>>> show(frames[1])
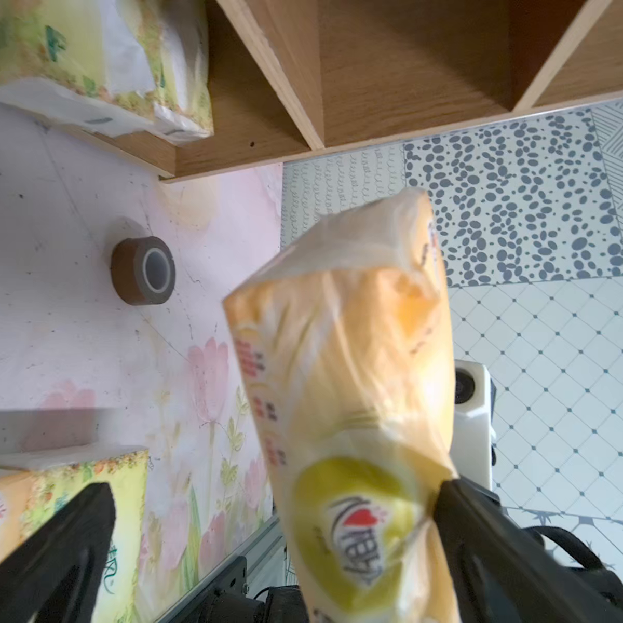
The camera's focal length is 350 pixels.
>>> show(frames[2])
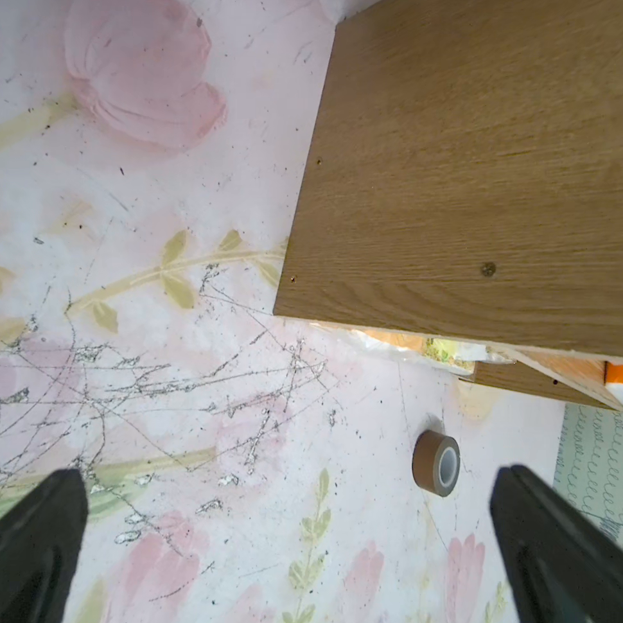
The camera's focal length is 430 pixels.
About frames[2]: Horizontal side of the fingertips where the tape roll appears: right
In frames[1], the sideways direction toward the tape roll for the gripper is left.
